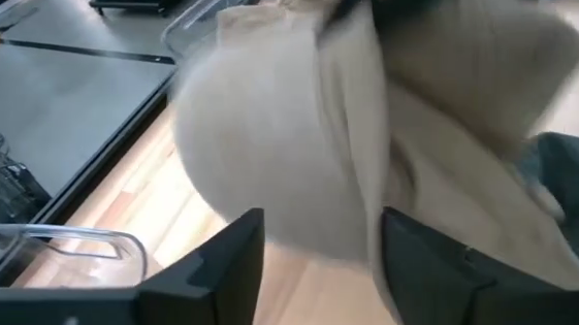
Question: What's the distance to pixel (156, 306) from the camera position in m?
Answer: around 0.04 meters

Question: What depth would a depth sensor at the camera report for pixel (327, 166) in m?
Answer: around 0.12 meters

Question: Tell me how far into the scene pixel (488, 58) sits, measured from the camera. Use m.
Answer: around 0.14 meters

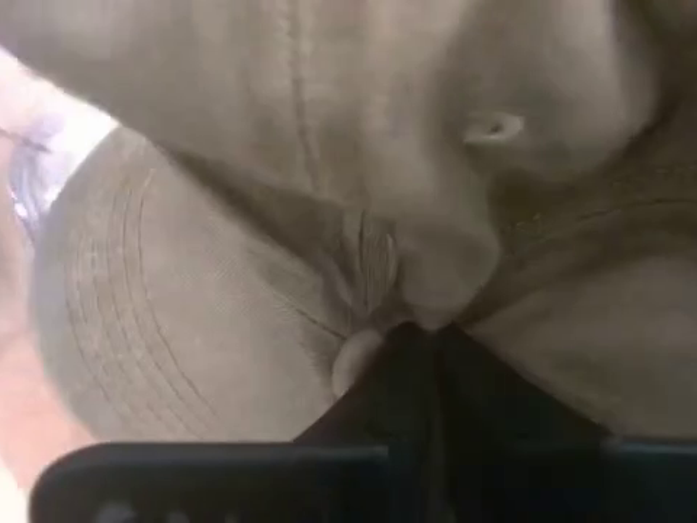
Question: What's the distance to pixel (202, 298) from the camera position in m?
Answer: around 0.12 meters

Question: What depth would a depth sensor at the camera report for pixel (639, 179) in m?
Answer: around 0.10 meters

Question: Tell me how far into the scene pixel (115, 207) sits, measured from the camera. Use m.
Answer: around 0.13 meters

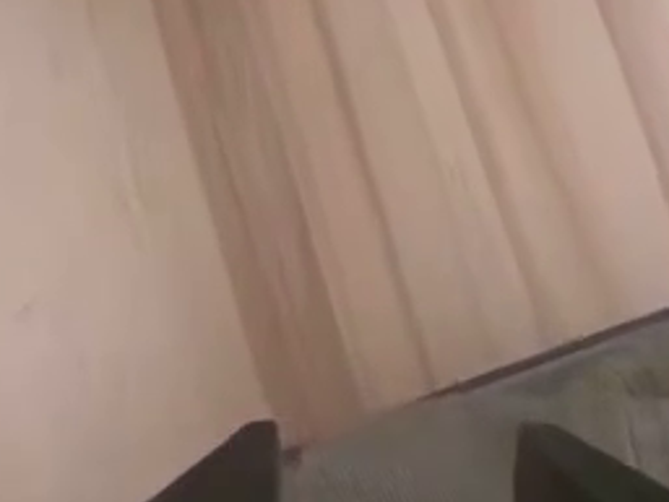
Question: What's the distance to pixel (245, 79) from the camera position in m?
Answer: around 0.27 meters

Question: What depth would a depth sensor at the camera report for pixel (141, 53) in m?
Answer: around 0.26 meters

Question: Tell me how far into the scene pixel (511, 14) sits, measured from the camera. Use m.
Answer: around 0.28 meters

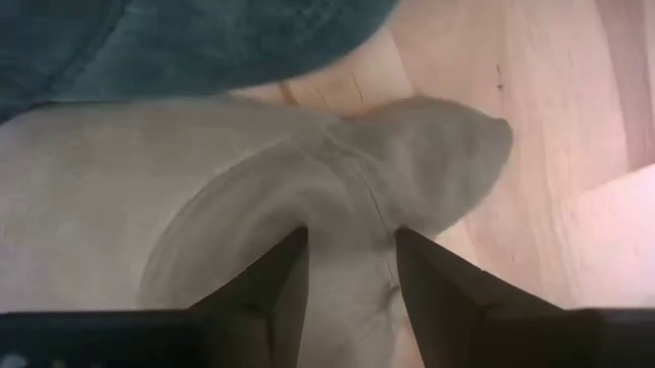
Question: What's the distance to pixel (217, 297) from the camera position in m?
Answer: around 0.06 meters

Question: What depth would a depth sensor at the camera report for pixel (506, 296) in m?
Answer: around 0.06 meters

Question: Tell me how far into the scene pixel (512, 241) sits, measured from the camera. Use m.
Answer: around 0.16 meters

